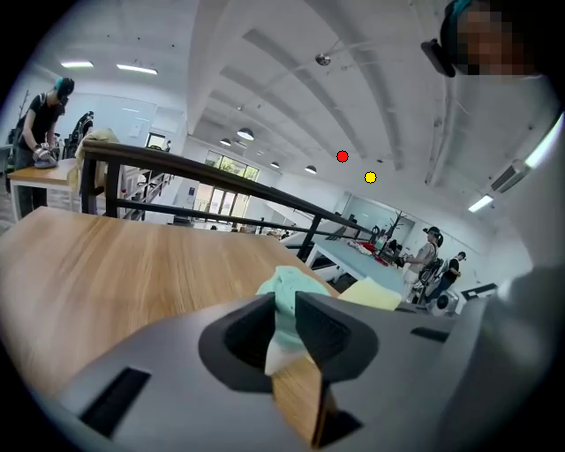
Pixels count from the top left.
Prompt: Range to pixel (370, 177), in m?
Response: approximately 4.35 metres

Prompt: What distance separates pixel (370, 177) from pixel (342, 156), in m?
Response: approximately 1.57 metres

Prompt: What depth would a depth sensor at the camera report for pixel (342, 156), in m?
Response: approximately 5.07 metres

